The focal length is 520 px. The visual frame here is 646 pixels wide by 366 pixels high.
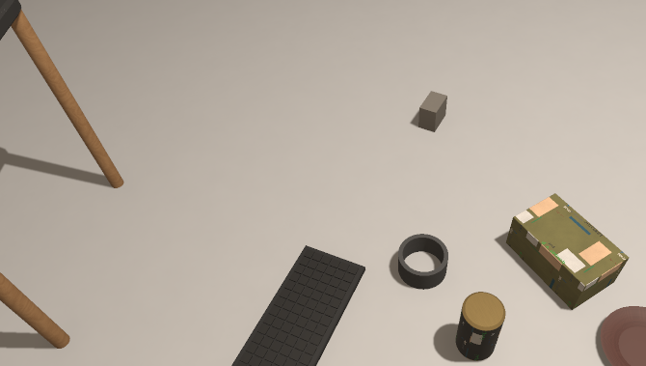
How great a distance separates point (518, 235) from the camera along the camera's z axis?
0.948 metres

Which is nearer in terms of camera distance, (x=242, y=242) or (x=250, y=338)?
(x=250, y=338)

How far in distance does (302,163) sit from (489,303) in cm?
56.3

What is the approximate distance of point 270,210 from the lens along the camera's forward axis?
1.120 m

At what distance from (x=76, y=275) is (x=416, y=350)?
679mm

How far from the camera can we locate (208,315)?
969mm

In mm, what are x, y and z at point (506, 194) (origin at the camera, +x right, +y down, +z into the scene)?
(389, 24, 1079)

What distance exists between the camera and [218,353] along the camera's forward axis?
91.6 centimetres

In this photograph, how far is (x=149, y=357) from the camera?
927mm

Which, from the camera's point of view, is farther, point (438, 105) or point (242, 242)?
point (438, 105)

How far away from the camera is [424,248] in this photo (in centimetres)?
100.0

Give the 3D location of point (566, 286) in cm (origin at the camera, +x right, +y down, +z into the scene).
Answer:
(42.4, 18.0, 87.7)

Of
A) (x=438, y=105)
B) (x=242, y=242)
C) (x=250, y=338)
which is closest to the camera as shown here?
(x=250, y=338)

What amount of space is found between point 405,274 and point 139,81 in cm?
95.5

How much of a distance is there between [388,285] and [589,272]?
35.0cm

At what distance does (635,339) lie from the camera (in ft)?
2.761

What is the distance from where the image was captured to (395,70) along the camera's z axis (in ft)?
4.578
